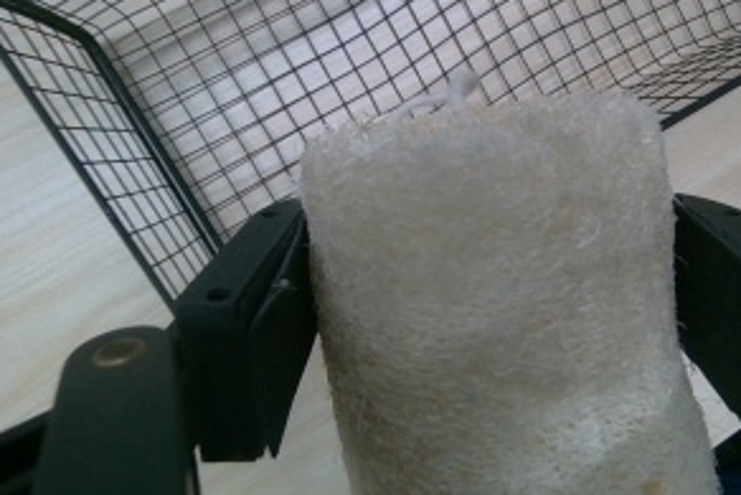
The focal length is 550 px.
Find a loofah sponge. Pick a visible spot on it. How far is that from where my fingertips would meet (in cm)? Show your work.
Where the fingertips would meet: pixel (491, 229), depth ≈ 11.2 cm
Loofah sponge: pixel (491, 214), depth ≈ 7.4 cm
Forward = object depth − fingertip depth = 7.4 − 11.2 = -3.8 cm
Right of the fingertips ≈ -0.4 cm
Down from the fingertips ≈ -0.4 cm
Straight-line distance = √(forward² + right² + down²) = √((-3.8)² + (-0.4)² + (-0.4)²) = 3.8 cm
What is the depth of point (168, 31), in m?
0.25
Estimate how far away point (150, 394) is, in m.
0.06
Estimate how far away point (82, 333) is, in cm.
24.8
